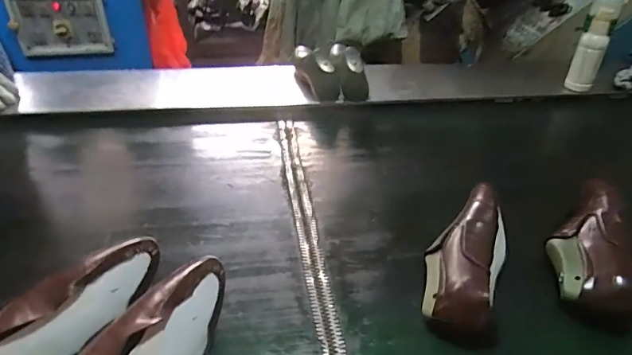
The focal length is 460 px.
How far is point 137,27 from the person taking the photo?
6.726 feet

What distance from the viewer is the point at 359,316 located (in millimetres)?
635

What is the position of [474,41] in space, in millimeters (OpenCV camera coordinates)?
(546, -467, 1599)

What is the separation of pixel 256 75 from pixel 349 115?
350mm

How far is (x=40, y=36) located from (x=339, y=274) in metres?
1.95

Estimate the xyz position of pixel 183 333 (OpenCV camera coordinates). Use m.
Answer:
(-0.155, 0.183, 0.543)

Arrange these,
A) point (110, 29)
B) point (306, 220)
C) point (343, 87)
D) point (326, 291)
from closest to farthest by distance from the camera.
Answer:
1. point (326, 291)
2. point (306, 220)
3. point (343, 87)
4. point (110, 29)

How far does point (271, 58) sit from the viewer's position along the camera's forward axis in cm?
194.2

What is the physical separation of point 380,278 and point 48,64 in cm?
200.3

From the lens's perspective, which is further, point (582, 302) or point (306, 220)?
point (306, 220)

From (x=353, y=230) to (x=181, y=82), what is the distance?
2.250ft

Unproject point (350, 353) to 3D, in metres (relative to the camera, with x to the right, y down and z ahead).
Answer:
(0.044, 0.223, 0.589)

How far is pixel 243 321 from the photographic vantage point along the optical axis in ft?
2.03

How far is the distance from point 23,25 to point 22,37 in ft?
0.17

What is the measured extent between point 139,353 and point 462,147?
0.71 metres

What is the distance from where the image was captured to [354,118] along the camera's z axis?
1045 millimetres

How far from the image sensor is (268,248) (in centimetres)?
73.3

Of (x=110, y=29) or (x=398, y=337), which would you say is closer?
(x=398, y=337)

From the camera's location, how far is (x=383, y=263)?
0.72 meters

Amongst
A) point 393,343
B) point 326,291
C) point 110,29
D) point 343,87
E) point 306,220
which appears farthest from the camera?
point 110,29

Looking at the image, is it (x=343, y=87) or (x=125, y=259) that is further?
(x=343, y=87)

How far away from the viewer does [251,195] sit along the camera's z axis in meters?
0.84

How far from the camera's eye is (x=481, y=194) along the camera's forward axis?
2.438 ft
